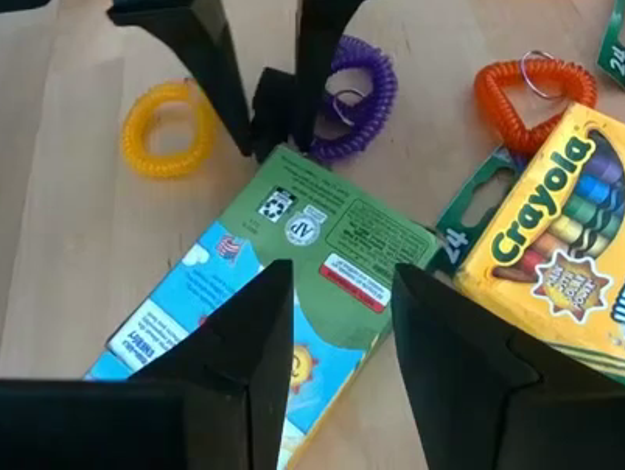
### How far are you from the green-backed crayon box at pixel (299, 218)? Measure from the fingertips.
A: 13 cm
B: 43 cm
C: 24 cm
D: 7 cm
D: 7 cm

